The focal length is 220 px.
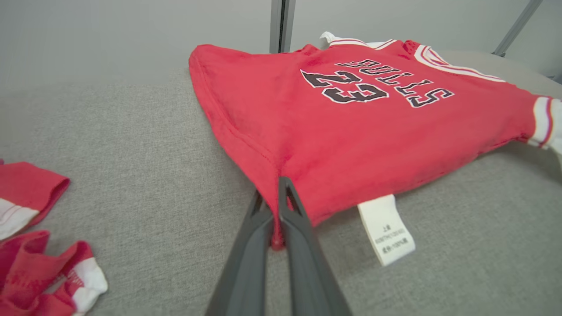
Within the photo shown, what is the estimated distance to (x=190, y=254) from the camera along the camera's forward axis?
132 mm

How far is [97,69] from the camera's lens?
52.9 cm

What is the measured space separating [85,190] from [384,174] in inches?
8.58

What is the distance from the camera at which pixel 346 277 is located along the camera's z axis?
132mm

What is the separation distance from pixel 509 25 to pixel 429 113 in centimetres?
112.6

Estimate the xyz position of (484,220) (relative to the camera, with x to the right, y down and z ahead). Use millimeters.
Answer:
(163, 43, 166)

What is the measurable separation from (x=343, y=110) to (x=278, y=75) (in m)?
0.095

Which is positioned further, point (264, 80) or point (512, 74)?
point (512, 74)

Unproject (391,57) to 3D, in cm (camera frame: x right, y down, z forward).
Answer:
(18.7, -18.5, 35.8)

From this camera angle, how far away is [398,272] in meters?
0.137

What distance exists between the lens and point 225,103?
0.203 m

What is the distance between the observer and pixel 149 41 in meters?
0.526

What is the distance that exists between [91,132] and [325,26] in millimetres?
664

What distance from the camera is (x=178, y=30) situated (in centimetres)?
53.0

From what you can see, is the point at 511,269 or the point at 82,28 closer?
the point at 511,269

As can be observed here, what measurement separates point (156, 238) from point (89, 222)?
1.93 inches

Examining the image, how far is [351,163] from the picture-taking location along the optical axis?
0.161 metres

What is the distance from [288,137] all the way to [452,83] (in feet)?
0.921

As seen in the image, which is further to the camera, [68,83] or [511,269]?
[68,83]

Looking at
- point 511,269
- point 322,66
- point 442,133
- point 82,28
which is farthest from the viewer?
point 82,28

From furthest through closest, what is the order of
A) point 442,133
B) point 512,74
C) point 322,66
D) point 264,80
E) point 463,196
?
point 512,74, point 322,66, point 264,80, point 442,133, point 463,196

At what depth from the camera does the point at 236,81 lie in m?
0.236

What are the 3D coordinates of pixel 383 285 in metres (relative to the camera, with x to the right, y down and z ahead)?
(0.064, 0.074, 0.131)
